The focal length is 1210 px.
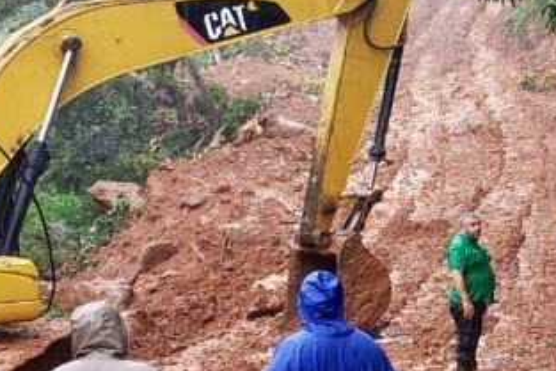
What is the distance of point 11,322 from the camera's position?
884 centimetres

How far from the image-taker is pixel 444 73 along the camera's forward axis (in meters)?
27.5

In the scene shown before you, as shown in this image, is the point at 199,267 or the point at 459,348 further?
the point at 199,267

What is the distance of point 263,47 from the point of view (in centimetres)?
2901

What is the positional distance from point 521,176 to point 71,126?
7.30m

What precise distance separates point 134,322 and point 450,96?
543 inches

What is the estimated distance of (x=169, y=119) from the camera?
2096 centimetres

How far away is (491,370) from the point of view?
9429mm

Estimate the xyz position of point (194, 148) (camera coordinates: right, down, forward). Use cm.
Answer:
(-140, -62, 2031)

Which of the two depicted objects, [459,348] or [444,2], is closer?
[459,348]

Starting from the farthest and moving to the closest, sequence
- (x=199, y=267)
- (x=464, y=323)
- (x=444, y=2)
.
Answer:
(x=444, y=2)
(x=199, y=267)
(x=464, y=323)

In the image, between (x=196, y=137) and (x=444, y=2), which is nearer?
(x=196, y=137)

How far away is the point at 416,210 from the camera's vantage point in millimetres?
16296

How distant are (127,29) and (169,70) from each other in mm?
11891

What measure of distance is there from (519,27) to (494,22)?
3.81 m

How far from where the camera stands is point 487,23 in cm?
3155

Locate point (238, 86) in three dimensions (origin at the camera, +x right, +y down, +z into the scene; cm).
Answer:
(-76, -193, 2368)

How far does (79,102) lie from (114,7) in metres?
10.8

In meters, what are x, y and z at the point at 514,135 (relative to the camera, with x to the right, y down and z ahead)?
(3.84, -0.81, 20.16)

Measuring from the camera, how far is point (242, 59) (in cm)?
2711

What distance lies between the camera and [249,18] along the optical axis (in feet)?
32.2

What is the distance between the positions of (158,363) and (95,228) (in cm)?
642

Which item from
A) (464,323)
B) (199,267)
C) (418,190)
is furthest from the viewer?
(418,190)
